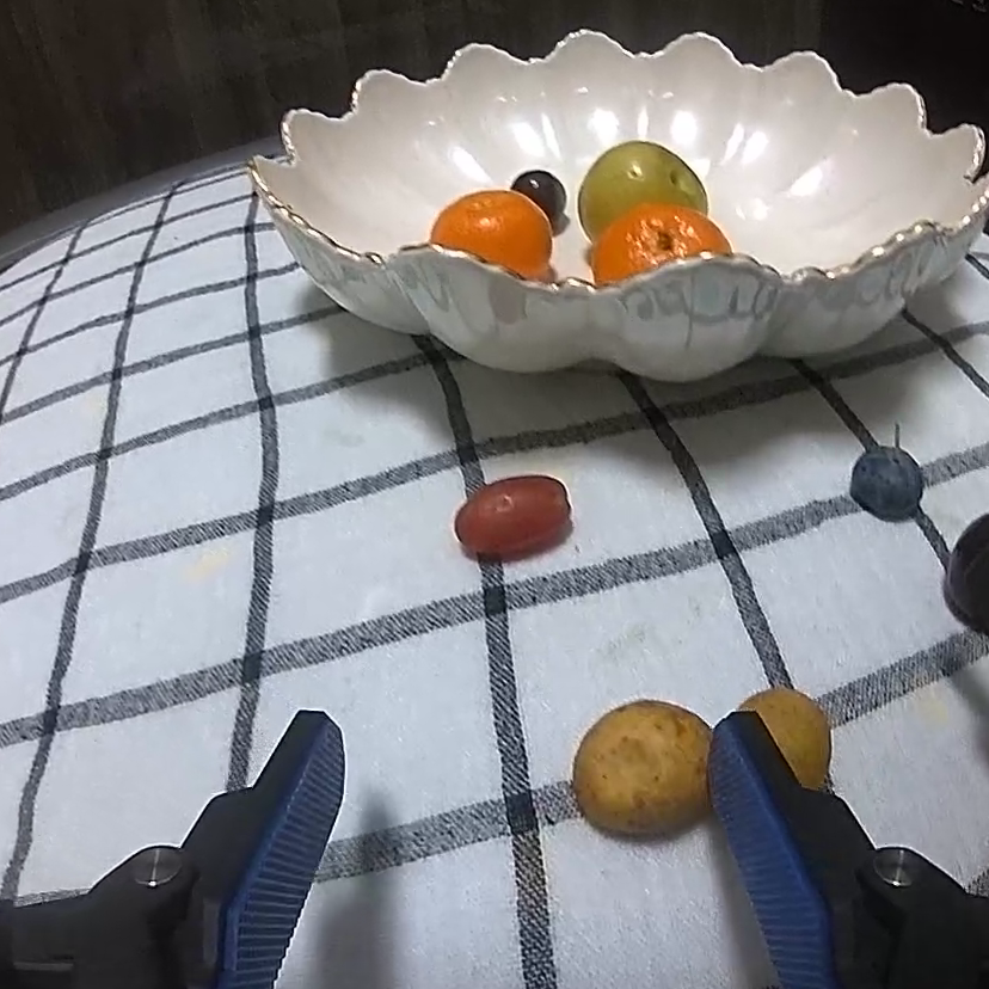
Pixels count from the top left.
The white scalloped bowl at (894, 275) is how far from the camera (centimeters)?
16.7 cm
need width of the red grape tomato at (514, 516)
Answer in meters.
0.021 m
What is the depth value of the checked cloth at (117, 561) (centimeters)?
19.3 cm
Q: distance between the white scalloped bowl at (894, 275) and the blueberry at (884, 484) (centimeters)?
5.6 cm
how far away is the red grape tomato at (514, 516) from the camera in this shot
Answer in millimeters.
181 mm
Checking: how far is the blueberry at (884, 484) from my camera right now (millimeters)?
181 mm
